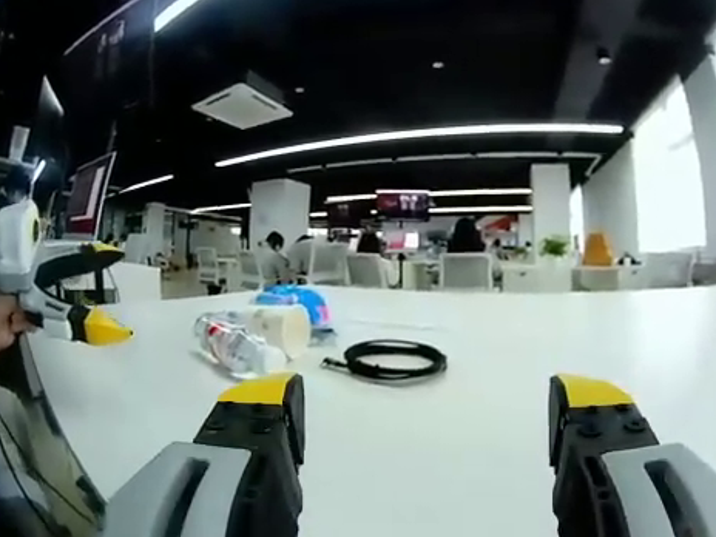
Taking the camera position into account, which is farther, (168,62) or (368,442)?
(168,62)

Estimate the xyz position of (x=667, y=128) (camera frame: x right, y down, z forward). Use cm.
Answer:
(372.5, -164.9, 237.4)

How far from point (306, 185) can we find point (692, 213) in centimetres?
589.6

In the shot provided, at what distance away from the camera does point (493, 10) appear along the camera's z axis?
2107mm

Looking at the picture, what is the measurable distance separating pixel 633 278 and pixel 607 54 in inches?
99.14

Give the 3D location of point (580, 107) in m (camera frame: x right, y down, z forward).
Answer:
(3.034, -2.225, 3.364)

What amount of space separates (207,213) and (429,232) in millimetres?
4172

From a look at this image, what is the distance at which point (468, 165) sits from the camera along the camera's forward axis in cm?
524.5

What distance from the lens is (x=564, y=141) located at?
4.342 metres

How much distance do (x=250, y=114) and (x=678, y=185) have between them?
5.522 meters

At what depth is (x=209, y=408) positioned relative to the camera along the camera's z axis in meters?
0.268

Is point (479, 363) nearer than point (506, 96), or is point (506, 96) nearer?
point (479, 363)

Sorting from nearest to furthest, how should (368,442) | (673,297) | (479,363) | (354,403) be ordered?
(368,442) → (354,403) → (479,363) → (673,297)

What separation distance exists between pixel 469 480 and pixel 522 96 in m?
4.540

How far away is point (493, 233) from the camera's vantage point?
200.99 inches

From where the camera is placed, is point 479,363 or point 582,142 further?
point 582,142

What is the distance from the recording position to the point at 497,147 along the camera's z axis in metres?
4.850

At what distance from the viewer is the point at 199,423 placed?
0.237 metres

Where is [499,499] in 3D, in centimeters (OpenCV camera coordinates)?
(7.4, 14.1, 14.6)

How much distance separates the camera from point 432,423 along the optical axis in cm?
25.6

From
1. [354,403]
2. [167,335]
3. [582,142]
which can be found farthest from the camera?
[582,142]

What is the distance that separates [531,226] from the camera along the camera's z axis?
4.857 m

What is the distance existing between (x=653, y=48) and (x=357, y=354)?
13.700 feet
